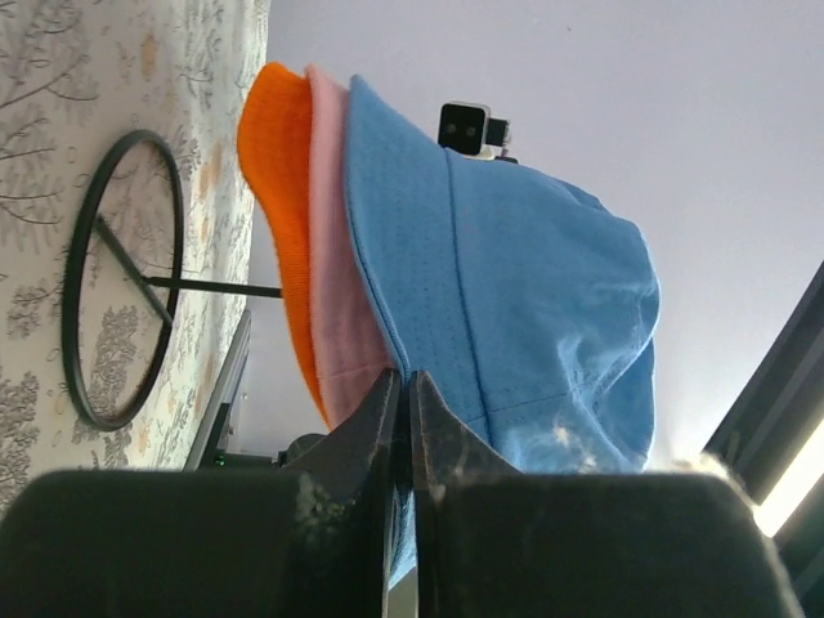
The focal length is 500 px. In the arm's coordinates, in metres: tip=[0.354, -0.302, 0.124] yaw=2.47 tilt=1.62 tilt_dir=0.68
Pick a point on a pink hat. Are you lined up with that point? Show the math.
Pink hat: pixel (350, 350)
Going straight down, the gripper lands at: (341, 374)
Gap right in the picture ≈ 0.002 m
Gap up in the picture ≈ -0.007 m (as if seen from straight overhead; perspective puts the point's pixel above the landing spot)
Picture right, in the arm's axes = (cos(yaw), sin(yaw)) = (cos(2.47), sin(2.47)) = (-0.783, 0.622)
Picture up, in the arm's axes = (-sin(yaw), cos(yaw)) = (-0.622, -0.783)
Move = gap right × picture right + gap up × picture up = 0.002 × (-0.783, 0.622) + (-0.007) × (-0.622, -0.783) = (0.003, 0.007) m
New position = tip + move = (0.354, -0.302) + (0.003, 0.007) = (0.357, -0.295) m
Length of the move = √(0.003² + 0.007²) = 0.008 m
Lined up (within 0.02 m)? 0.008 < 0.02, so yes
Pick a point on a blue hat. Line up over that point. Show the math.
Blue hat: pixel (513, 290)
Going straight down, the gripper lands at: (341, 374)
Gap right in the picture ≈ -0.003 m
Gap up in the picture ≈ -0.038 m (as if seen from straight overhead; perspective puts the point's pixel above the landing spot)
Picture right, in the arm's axes = (cos(yaw), sin(yaw)) = (cos(2.47), sin(2.47)) = (-0.783, 0.622)
Picture up, in the arm's axes = (-sin(yaw), cos(yaw)) = (-0.622, -0.783)
Move = gap right × picture right + gap up × picture up = -0.003 × (-0.783, 0.622) + (-0.038) × (-0.622, -0.783) = (0.026, 0.028) m
New position = tip + move = (0.354, -0.302) + (0.026, 0.028) = (0.380, -0.274) m
Length of the move = √(0.026² + 0.028²) = 0.038 m
Already lined up (within 0.02 m)? 0.038 ≥ 0.02, so no
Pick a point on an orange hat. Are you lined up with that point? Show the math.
Orange hat: pixel (276, 121)
Going straight down, the gripper lands at: (341, 374)
Gap right in the picture ≈ 0.017 m (as if seen from straight overhead; perspective puts the point's pixel left of the landing spot)
Gap up in the picture ≈ -0.077 m (as if seen from straight overhead; perspective puts the point's pixel above the landing spot)
Picture right, in the arm's axes = (cos(yaw), sin(yaw)) = (cos(2.47), sin(2.47)) = (-0.783, 0.622)
Picture up, in the arm's axes = (-sin(yaw), cos(yaw)) = (-0.622, -0.783)
Move = gap right × picture right + gap up × picture up = 0.017 × (-0.783, 0.622) + (-0.077) × (-0.622, -0.783) = (0.035, 0.071) m
New position = tip + move = (0.354, -0.302) + (0.035, 0.071) = (0.389, -0.231) m
Length of the move = √(0.035² + 0.071²) = 0.079 m
Lined up (within 0.02 m)? 0.079 ≥ 0.02, so no
